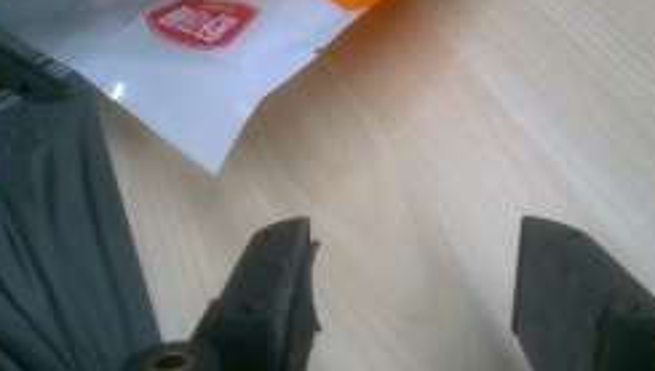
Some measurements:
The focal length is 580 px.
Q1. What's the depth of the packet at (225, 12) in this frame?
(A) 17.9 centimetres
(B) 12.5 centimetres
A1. A

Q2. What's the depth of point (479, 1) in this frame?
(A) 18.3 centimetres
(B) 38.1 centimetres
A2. A

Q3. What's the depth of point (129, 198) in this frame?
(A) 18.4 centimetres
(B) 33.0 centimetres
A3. A

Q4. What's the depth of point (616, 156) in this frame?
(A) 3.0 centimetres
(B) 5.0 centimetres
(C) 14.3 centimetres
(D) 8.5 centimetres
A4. C

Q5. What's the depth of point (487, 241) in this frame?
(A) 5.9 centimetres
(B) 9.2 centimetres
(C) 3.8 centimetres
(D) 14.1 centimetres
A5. D

